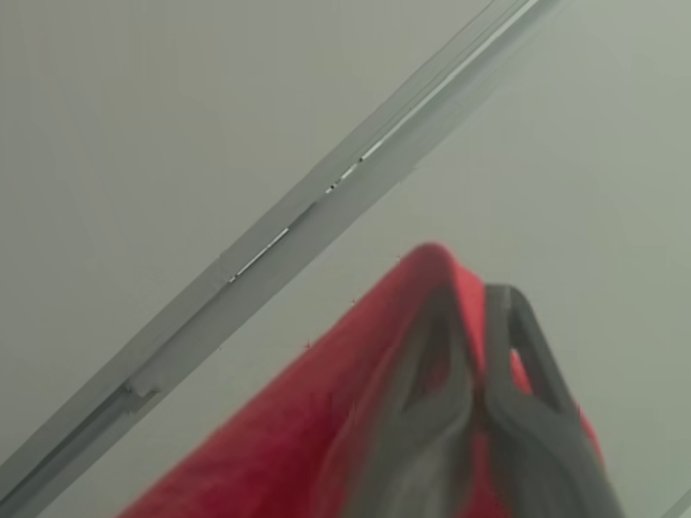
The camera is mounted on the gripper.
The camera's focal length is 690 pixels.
The spot at (453, 75) and the spot at (632, 287): which one is nearer to the camera?
spot at (453, 75)
The spot at (224, 397) and the spot at (132, 62): which one is nearer to the camera?
spot at (132, 62)
I'd like the distance from the camera to the spot at (24, 420). In cm, please. Number only.
68.4
Give the depth of the spot at (118, 145) relative to the camera. In cm, please. Number only.
60.1
